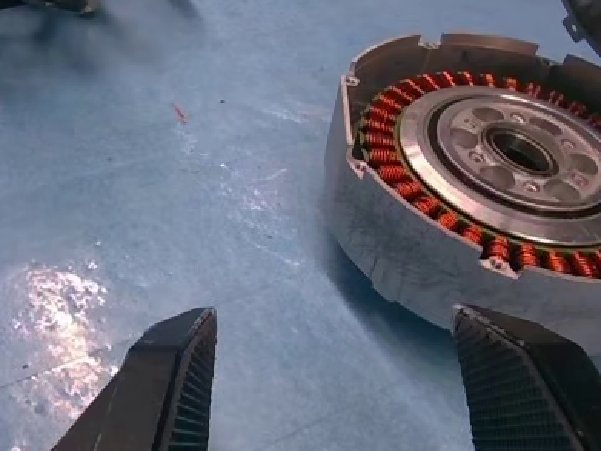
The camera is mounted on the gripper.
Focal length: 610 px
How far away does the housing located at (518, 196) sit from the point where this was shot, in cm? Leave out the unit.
14.0
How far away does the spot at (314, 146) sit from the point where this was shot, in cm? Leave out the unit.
19.6
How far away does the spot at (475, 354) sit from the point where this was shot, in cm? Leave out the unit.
10.2
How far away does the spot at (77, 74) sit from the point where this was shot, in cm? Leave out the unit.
20.4
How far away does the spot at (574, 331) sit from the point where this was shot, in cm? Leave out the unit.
12.6
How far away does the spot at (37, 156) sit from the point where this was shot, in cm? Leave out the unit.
17.3
